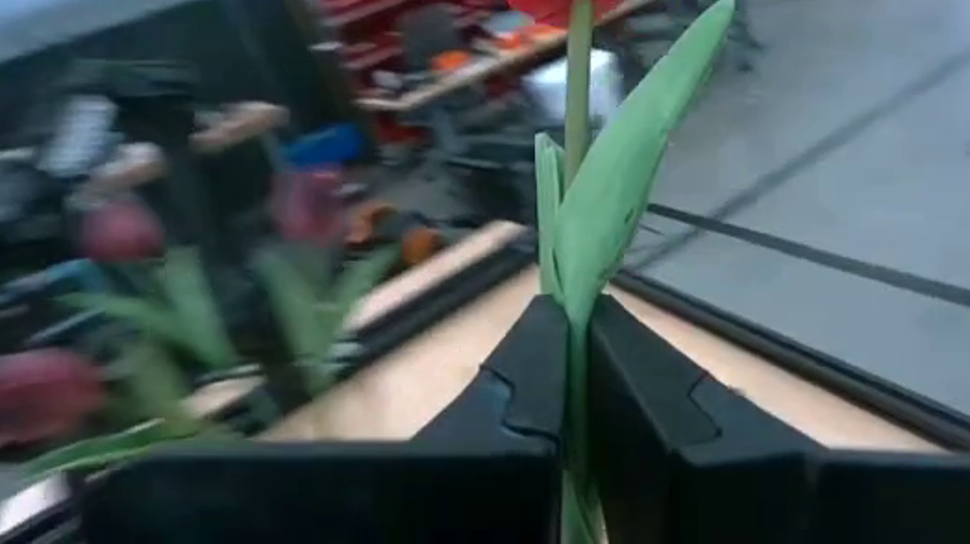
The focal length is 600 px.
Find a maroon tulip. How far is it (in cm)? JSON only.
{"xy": [15, 398], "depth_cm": 33.4}
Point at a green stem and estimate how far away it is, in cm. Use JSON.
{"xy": [584, 6], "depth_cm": 11.2}
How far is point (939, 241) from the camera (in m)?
1.893
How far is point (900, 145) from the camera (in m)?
2.505
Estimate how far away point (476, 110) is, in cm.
401.2
